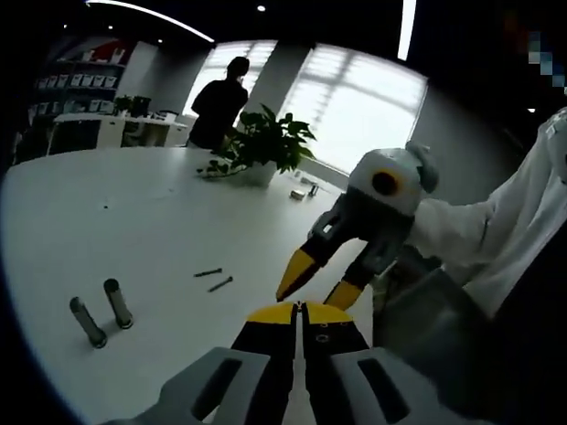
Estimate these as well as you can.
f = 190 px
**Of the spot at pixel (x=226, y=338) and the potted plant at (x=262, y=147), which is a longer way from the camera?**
The potted plant at (x=262, y=147)

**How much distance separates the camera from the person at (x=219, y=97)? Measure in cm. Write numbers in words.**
One hundred twenty-seven centimetres

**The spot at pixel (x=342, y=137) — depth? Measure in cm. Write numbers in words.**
Two hundred twenty-seven centimetres

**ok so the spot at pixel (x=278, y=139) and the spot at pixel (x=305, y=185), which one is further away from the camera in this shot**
The spot at pixel (x=305, y=185)

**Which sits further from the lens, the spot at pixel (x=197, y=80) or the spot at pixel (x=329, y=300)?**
The spot at pixel (x=197, y=80)

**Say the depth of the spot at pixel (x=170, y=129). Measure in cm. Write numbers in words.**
Two hundred fifty-three centimetres

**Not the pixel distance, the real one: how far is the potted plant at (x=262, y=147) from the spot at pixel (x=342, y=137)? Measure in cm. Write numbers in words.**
One hundred eighty-four centimetres

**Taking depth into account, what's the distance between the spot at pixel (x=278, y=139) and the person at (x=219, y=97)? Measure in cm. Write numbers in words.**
Eighty-nine centimetres

